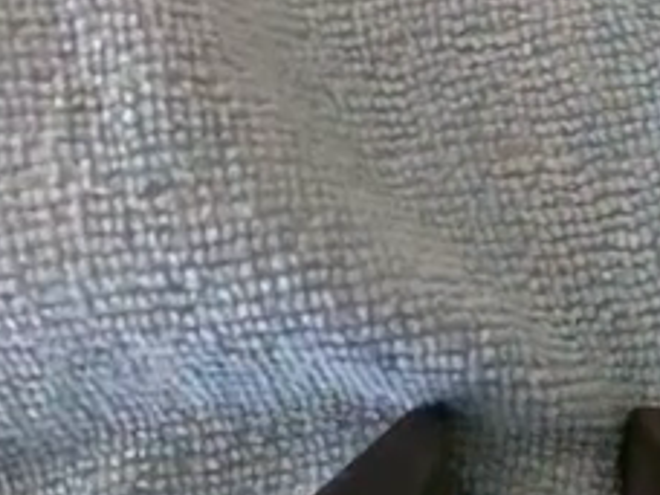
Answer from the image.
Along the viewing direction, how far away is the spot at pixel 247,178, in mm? 103 mm
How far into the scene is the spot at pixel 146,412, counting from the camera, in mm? 108 mm
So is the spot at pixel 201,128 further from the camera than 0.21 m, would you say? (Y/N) N
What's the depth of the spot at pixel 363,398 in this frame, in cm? 10.3 cm
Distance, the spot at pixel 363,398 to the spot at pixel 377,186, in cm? 2.4 cm
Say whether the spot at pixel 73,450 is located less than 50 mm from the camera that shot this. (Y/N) N
